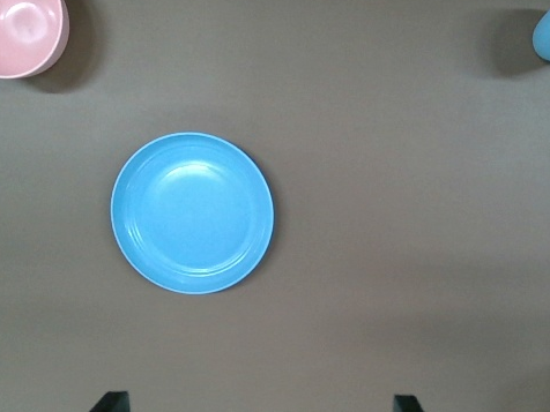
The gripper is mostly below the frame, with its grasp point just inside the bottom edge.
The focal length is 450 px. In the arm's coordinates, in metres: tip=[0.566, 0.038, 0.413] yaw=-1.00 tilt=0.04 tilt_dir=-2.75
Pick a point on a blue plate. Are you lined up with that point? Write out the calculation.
Blue plate: at (191, 206)
Spot straight below the gripper: (285, 240)
Error right in the picture ≈ -0.118 m
Error up in the picture ≈ 0.045 m
Picture right, in the arm's axes = (cos(yaw), sin(yaw)) = (cos(-1.00), sin(-1.00)) = (0.540, -0.841)
Picture up, in the arm's axes = (-sin(yaw), cos(yaw)) = (0.841, 0.540)
Move = error right × picture right + error up × picture up = -0.118 × (0.540, -0.841) + 0.045 × (0.841, 0.540) = (-0.026, 0.124) m
Goal = tip + move = (0.566, 0.038) + (-0.026, 0.124) = (0.540, 0.162) m
Length of the move = √((-0.026)² + 0.124²) = 0.127 m
Lined up (within 0.02 m)? 0.127 ≥ 0.02, so no
